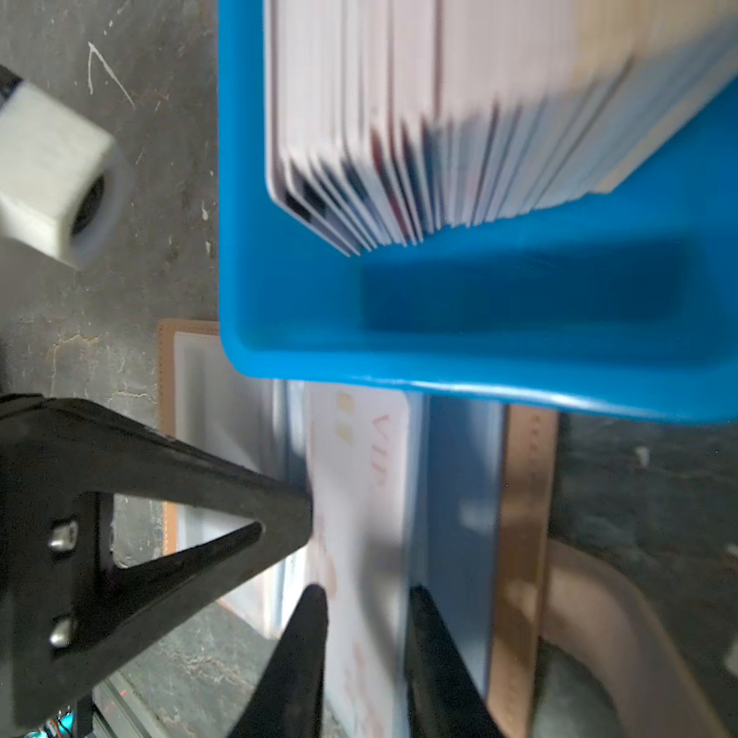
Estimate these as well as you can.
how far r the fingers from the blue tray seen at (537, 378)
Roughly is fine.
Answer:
I estimate 7 centimetres.
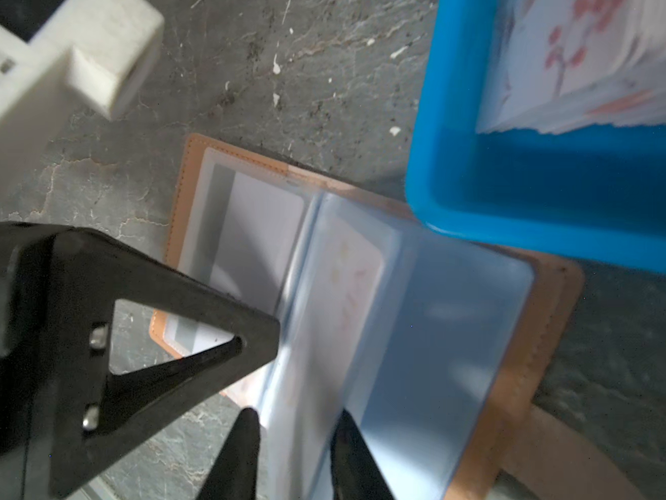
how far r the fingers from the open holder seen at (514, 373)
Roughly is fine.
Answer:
I estimate 7 centimetres.
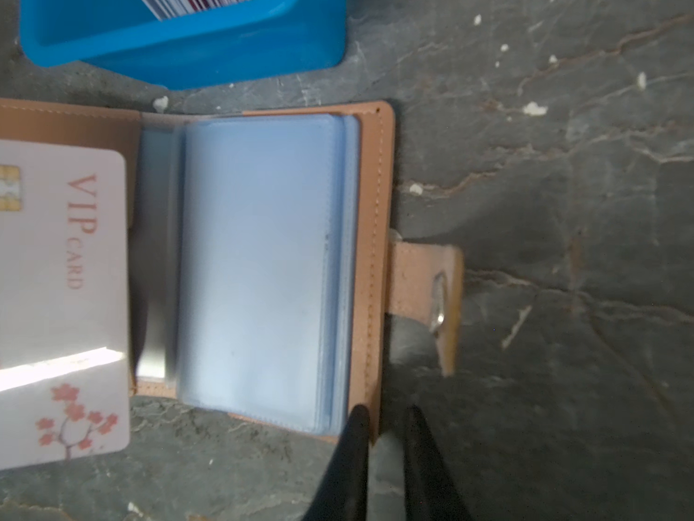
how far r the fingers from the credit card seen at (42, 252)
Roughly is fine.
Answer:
I estimate 11 centimetres.
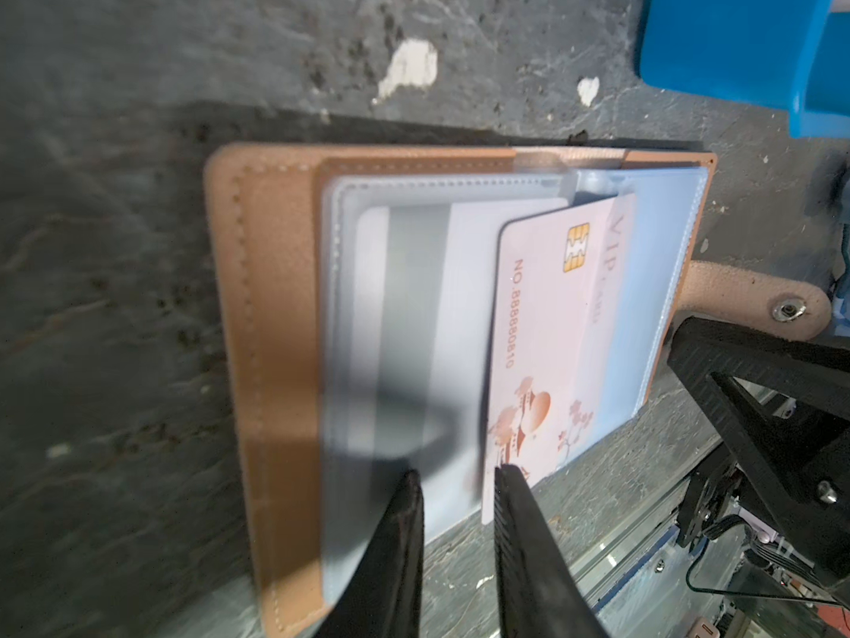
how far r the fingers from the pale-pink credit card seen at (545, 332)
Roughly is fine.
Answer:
I estimate 4 centimetres.
